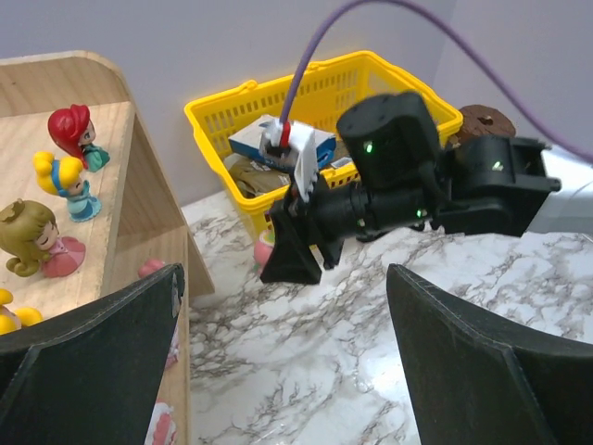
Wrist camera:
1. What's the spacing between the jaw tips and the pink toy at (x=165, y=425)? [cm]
29.1
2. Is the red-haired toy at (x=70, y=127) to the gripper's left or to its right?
left
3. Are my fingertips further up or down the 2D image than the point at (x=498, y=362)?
up
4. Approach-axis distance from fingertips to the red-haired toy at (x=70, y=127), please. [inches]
6.5
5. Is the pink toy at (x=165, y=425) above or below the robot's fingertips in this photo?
below
